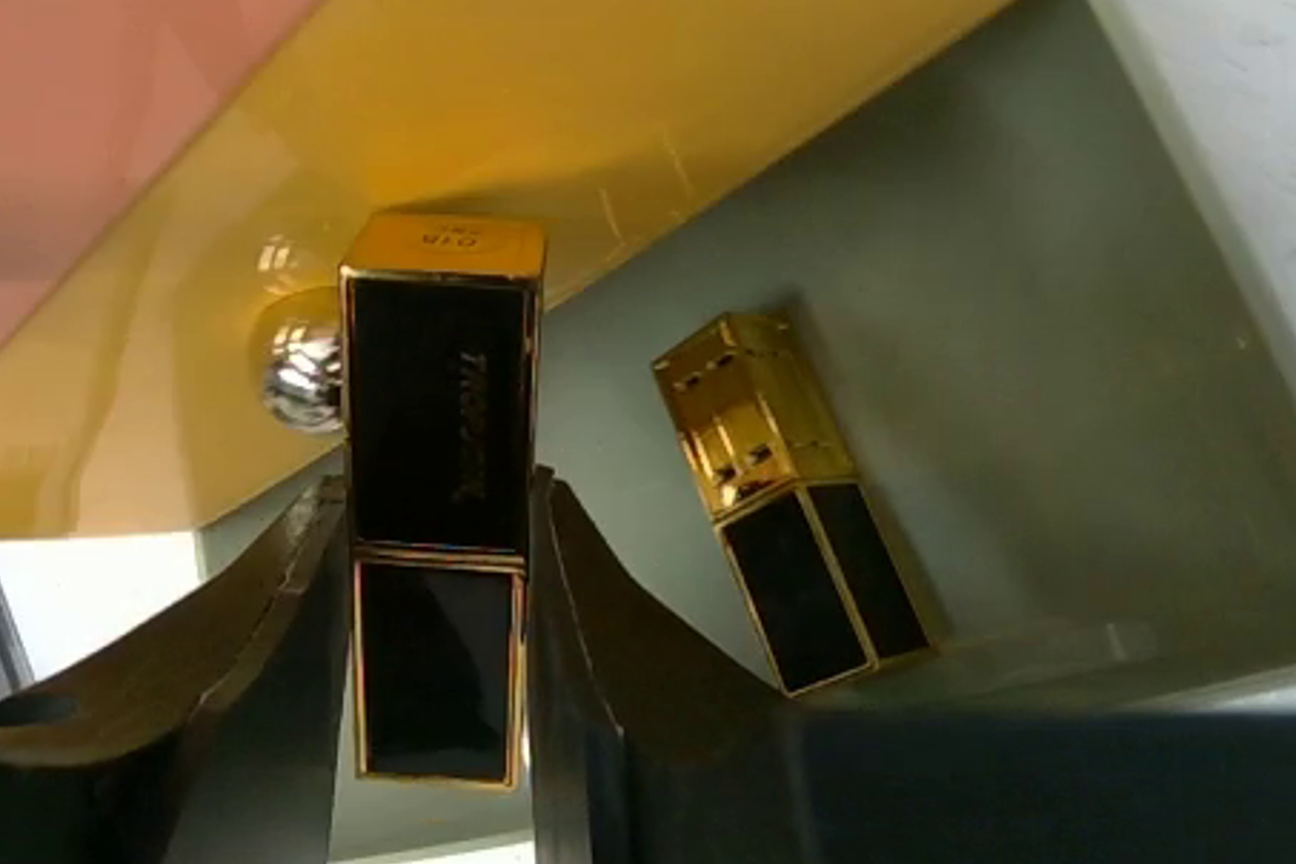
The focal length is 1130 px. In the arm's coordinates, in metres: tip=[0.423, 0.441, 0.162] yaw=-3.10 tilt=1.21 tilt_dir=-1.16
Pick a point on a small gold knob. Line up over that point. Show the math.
Small gold knob: pixel (298, 370)
Spot straight below the gripper: (789, 524)
Error right in the image ≈ -0.019 m
Error up in the image ≈ 0.019 m
Image right, in the arm's axes = (cos(yaw), sin(yaw)) = (cos(-3.10), sin(-3.10)) = (-0.999, -0.042)
Image up, in the arm's axes = (-sin(yaw), cos(yaw)) = (0.042, -0.999)
Move = error right × image right + error up × image up = -0.019 × (-0.999, -0.042) + 0.019 × (0.042, -0.999) = (0.020, -0.018) m
New position = tip + move = (0.423, 0.441) + (0.020, -0.018) = (0.443, 0.423) m
Length of the move = √(0.020² + (-0.018)²) = 0.027 m
Lined up before the move (within 0.02 m)? 0.027 ≥ 0.02, so no
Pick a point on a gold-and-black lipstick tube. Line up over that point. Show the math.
Gold-and-black lipstick tube: pixel (442, 424)
Spot straight below the gripper: (789, 524)
Error right in the image ≈ 0.013 m, after correcting for the viewing angle (in raw pixels, the point is left of the landing spot)
Error up in the image ≈ 0.008 m
Image right, in the arm's axes = (cos(yaw), sin(yaw)) = (cos(-3.10), sin(-3.10)) = (-0.999, -0.042)
Image up, in the arm's axes = (-sin(yaw), cos(yaw)) = (0.042, -0.999)
Move = error right × image right + error up × image up = 0.013 × (-0.999, -0.042) + 0.008 × (0.042, -0.999) = (-0.013, -0.009) m
New position = tip + move = (0.423, 0.441) + (-0.013, -0.009) = (0.410, 0.432) m
Length of the move = √((-0.013)² + (-0.009)²) = 0.016 m
Lined up before the move (within 0.02 m)? 0.016 < 0.02, so yes
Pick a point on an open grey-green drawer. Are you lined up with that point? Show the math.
Open grey-green drawer: pixel (1065, 307)
Spot straight below the gripper: (789, 524)
Error right in the image ≈ 0.041 m
Error up in the image ≈ 0.043 m
Image right, in the arm's axes = (cos(yaw), sin(yaw)) = (cos(-3.10), sin(-3.10)) = (-0.999, -0.042)
Image up, in the arm's axes = (-sin(yaw), cos(yaw)) = (0.042, -0.999)
Move = error right × image right + error up × image up = 0.041 × (-0.999, -0.042) + 0.043 × (0.042, -0.999) = (-0.039, -0.045) m
New position = tip + move = (0.423, 0.441) + (-0.039, -0.045) = (0.384, 0.396) m
Length of the move = √((-0.039)² + (-0.045)²) = 0.060 m
Lined up (within 0.02 m)? 0.060 ≥ 0.02, so no
